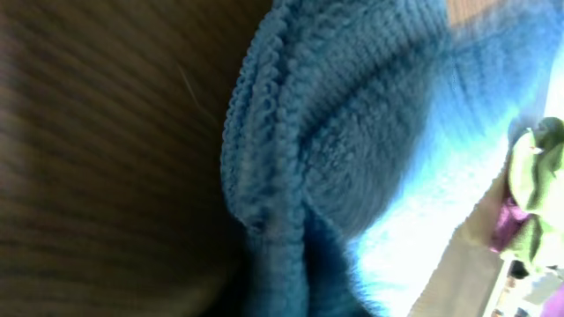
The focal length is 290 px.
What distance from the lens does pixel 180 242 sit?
0.259 feet

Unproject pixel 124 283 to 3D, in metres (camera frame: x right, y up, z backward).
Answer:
(-0.040, -0.031, -0.072)

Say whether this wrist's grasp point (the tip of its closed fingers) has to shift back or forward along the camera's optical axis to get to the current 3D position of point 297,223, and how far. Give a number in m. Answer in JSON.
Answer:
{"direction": "back", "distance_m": 0.024}

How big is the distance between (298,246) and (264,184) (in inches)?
0.68

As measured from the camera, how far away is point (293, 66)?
0.072m

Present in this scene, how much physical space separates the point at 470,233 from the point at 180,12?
434mm

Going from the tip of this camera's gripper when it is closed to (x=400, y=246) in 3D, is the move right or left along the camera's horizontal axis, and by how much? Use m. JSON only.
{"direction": "right", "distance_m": 0.049}

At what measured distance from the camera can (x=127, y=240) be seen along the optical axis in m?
0.069

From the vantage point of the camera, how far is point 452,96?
10.8 centimetres

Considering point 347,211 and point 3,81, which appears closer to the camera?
point 3,81

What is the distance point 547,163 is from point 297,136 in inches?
21.72

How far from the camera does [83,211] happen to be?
6.1 cm

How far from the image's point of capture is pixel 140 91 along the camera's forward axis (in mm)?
62

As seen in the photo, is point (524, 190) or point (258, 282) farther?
point (524, 190)

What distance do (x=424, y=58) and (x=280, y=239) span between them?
0.077 metres

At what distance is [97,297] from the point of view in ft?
0.222

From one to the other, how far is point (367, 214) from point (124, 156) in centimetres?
7.6

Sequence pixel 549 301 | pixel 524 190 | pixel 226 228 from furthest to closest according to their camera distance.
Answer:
pixel 549 301, pixel 524 190, pixel 226 228

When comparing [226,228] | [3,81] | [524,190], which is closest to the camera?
[3,81]

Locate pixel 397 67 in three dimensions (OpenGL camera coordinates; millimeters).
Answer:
(37, 30, -92)

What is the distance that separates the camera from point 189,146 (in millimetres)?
73

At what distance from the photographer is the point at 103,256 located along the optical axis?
0.217 feet

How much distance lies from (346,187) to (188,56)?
5.8 centimetres

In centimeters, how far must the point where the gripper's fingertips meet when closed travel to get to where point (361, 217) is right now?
3.1

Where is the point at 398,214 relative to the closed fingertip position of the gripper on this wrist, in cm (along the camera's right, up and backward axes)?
(4.5, 1.2, -1.5)

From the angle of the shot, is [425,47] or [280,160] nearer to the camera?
[280,160]

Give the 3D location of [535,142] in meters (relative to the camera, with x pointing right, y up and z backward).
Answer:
(0.397, 0.027, -0.447)
